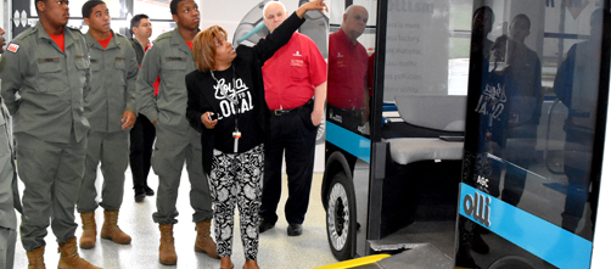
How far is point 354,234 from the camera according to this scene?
13.1 feet

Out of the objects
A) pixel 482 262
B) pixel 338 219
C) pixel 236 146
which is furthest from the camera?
pixel 338 219

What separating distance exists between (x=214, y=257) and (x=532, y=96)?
2.77 m

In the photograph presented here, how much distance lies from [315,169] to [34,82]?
4.19m

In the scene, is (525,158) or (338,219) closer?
(525,158)

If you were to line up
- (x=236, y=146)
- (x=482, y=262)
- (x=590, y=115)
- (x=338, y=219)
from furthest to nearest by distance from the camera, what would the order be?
(x=338, y=219) > (x=236, y=146) > (x=482, y=262) > (x=590, y=115)

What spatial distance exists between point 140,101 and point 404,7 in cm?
186

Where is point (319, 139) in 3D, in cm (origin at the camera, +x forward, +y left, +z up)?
(736, -15, -6)

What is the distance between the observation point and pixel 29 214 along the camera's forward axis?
12.4 feet

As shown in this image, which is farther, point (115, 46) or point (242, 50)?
point (115, 46)

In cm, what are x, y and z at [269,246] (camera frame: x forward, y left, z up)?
(472, 26, -80)

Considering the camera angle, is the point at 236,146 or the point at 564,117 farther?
the point at 236,146

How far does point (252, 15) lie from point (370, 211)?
378 centimetres

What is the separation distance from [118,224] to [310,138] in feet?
5.61

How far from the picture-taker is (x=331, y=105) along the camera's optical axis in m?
4.38

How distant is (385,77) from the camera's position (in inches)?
158

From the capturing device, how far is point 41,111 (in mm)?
3670

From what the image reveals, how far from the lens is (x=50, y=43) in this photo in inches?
147

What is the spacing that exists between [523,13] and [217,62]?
1788 millimetres

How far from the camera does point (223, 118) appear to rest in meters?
3.62

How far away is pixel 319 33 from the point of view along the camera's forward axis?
6689 mm

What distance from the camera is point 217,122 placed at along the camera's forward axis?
3616mm

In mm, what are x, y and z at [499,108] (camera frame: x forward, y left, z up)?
(2395, -698, 91)
